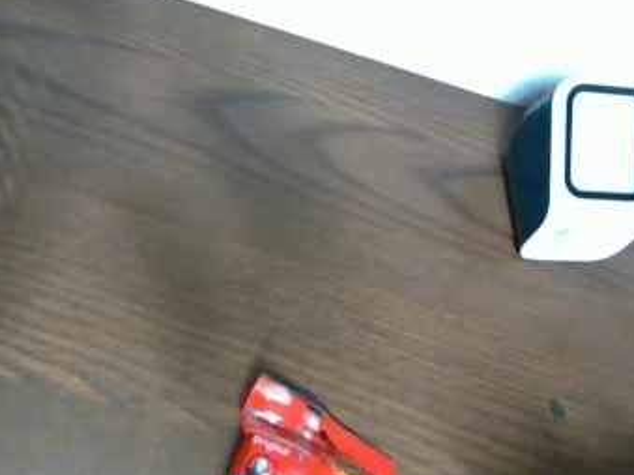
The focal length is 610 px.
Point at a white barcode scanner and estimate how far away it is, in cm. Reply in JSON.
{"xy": [580, 159], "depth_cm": 44.5}
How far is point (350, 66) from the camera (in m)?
0.53
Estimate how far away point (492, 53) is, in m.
0.50
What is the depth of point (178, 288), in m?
0.45
